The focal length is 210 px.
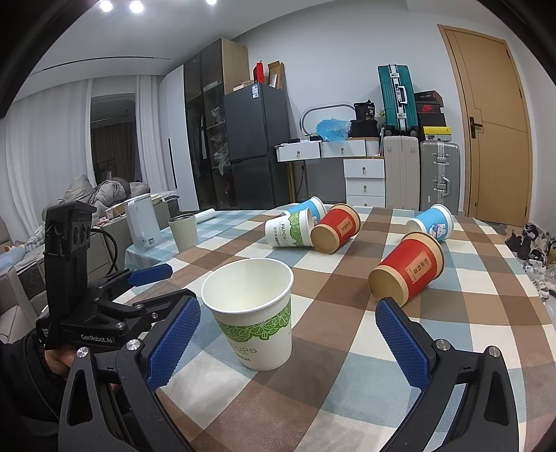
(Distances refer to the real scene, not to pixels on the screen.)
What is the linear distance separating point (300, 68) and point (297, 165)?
155.9cm

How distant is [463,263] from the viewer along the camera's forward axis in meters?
0.270

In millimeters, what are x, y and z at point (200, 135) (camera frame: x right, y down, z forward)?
(-1515, -1816, 3172)

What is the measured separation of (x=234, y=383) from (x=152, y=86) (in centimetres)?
511.6

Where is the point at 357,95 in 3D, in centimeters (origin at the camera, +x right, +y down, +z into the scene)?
(93.7, -192.2, 225.3)

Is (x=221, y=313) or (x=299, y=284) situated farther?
(x=299, y=284)

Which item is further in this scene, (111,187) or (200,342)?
(111,187)

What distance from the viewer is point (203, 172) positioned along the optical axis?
3431mm

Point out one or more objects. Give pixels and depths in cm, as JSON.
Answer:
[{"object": "green-leaf cup", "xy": [290, 229], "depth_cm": 38.6}, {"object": "cream tumbler", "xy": [183, 231], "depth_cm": 59.9}, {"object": "red cup", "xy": [408, 271], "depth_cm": 19.7}, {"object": "white kettle", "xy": [142, 223], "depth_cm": 75.7}]

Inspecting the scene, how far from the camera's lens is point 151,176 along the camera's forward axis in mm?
3456

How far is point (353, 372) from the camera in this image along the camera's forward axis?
151 millimetres

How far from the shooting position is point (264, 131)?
2.415m

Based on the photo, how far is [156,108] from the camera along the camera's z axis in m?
3.195

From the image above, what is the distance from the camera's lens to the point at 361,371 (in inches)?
5.94

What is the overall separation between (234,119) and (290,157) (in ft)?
3.250

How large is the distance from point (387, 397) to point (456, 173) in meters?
2.359

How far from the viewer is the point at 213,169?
3.292 meters

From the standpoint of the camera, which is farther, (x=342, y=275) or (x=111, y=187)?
(x=111, y=187)
